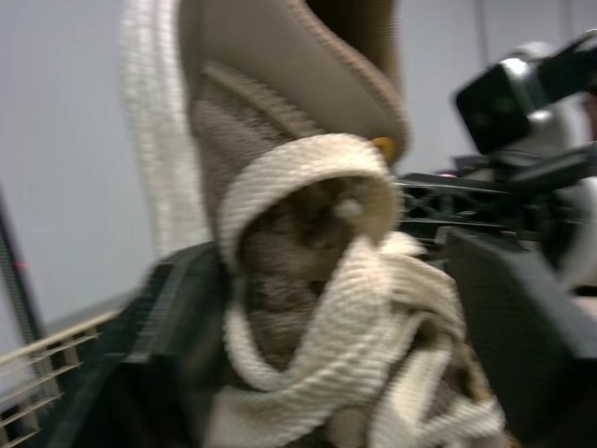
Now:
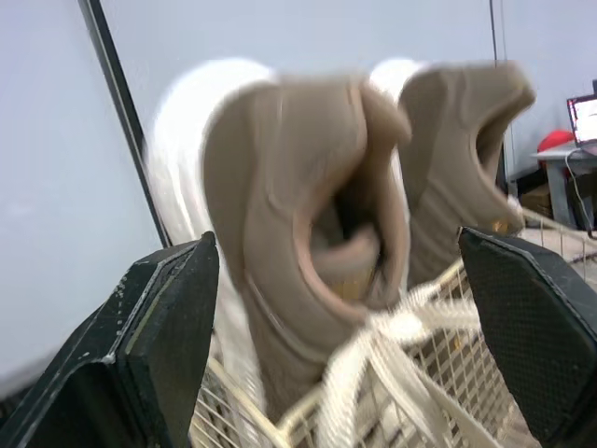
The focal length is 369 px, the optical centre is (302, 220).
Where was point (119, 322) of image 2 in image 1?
on the gripper
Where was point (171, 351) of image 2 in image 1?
on the gripper
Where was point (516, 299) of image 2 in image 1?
on the gripper
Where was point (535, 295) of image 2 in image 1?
on the gripper
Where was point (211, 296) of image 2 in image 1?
on the gripper
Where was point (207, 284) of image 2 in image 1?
on the gripper
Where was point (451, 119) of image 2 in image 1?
hidden
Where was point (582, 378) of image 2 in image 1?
on the gripper
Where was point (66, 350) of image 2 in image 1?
on the gripper
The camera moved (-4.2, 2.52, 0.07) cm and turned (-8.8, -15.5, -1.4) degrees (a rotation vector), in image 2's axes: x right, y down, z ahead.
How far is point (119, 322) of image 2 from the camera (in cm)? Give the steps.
Same point in image 1: it moves with the camera, so can't triangulate
Depth ≈ 6.2 cm
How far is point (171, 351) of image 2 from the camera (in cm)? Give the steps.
Same point in image 1: it moves with the camera, so can't triangulate
Depth ≈ 6.6 cm
